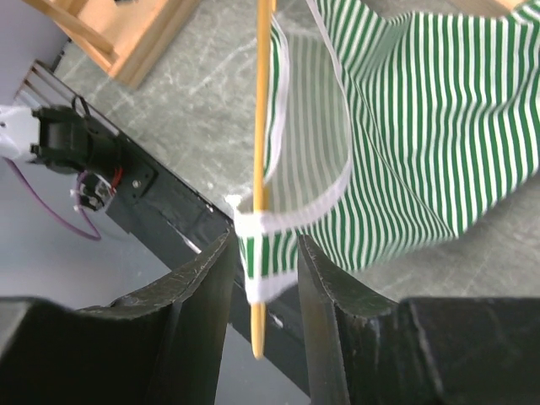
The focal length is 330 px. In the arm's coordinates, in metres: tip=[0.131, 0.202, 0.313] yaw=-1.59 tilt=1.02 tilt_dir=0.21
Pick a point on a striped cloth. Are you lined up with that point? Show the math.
Striped cloth: at (403, 122)
Going straight down, the gripper lands at: (354, 237)
Offset right in the image ≈ 0.064 m
Offset up in the image ≈ 0.121 m
Image right, in the arm's axes = (cos(yaw), sin(yaw)) = (cos(-1.59), sin(-1.59)) = (-0.019, -1.000)
Image up, in the arm's axes = (-sin(yaw), cos(yaw)) = (1.000, -0.019)
Move = offset right × image right + offset up × image up = 0.064 × (-0.019, -1.000) + 0.121 × (1.000, -0.019) = (0.120, -0.066) m
Target = tip + move = (0.131, 0.202) + (0.120, -0.066) = (0.251, 0.136) m
Distance to move = √(0.120² + (-0.066)²) = 0.137 m
Lined up (within 0.02 m)? 0.137 ≥ 0.02, so no
